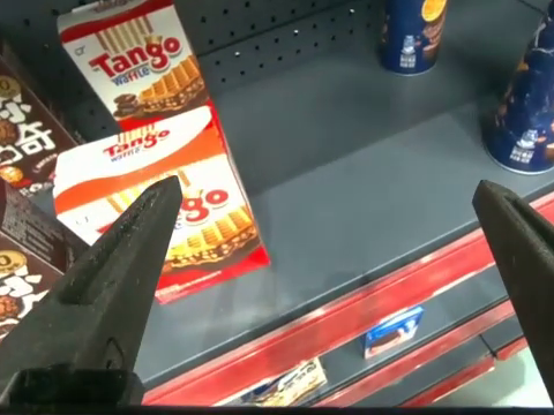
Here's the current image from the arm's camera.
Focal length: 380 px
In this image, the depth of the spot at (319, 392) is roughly 63.5 centimetres.
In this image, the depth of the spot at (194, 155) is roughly 21.9 centimetres.
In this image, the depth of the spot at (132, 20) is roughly 32.9 centimetres.
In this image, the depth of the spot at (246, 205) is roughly 26.1 centimetres.
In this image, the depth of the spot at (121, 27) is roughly 32.9 centimetres.
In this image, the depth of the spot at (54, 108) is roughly 37.5 centimetres.
